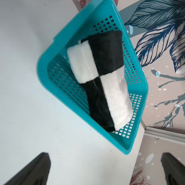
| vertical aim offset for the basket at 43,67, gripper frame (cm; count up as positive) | +4.2 |
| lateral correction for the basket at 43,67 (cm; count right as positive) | -9.2 |
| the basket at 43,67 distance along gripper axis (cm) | 10.1 |
